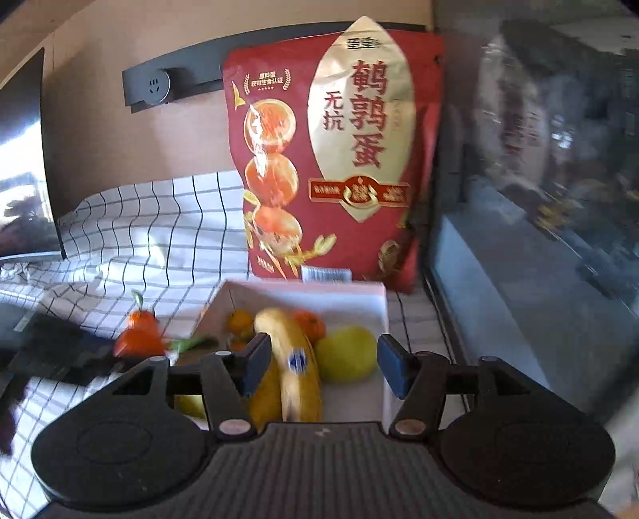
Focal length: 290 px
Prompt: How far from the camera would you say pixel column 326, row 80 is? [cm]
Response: Approx. 28.5 cm.

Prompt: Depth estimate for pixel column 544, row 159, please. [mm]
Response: Approx. 194 mm.

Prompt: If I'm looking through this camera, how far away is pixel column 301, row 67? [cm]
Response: Approx. 28.8 cm.

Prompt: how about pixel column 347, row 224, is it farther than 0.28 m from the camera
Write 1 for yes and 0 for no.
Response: 1

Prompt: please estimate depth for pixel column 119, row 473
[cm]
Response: Approx. 3.4 cm.

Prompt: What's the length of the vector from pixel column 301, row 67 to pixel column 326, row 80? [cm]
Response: Approx. 3.8 cm.

